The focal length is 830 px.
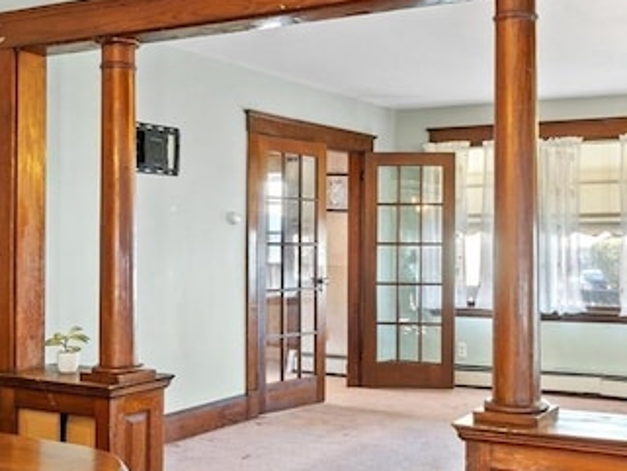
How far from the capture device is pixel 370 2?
112 inches

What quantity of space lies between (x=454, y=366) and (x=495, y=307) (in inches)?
178

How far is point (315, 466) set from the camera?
4.61m

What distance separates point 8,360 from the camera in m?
3.71

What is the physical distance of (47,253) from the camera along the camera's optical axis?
451 cm

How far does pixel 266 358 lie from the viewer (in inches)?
237

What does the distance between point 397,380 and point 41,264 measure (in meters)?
3.84

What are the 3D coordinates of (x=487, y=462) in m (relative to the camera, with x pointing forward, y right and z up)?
(2.50, 0.53, -0.69)

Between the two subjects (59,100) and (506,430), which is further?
(59,100)

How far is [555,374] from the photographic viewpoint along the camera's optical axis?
664 centimetres

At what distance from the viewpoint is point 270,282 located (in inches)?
239

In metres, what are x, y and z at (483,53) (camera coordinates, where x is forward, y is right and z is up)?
(5.18, 1.07, 1.15)

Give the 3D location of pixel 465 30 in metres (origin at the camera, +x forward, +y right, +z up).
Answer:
(4.60, 0.85, 1.15)

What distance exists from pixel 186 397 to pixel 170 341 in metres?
0.39

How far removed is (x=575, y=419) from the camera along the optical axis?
257cm

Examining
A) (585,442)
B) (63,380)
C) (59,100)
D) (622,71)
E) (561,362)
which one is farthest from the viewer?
(561,362)

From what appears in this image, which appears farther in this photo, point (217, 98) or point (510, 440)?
point (217, 98)

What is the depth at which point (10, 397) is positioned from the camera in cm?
364

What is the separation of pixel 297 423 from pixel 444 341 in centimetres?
174

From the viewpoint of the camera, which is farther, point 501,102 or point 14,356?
point 14,356

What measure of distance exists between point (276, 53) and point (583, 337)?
3.32 metres

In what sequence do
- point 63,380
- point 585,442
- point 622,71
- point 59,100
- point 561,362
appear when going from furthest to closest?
point 561,362
point 622,71
point 59,100
point 63,380
point 585,442

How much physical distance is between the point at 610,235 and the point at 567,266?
430mm
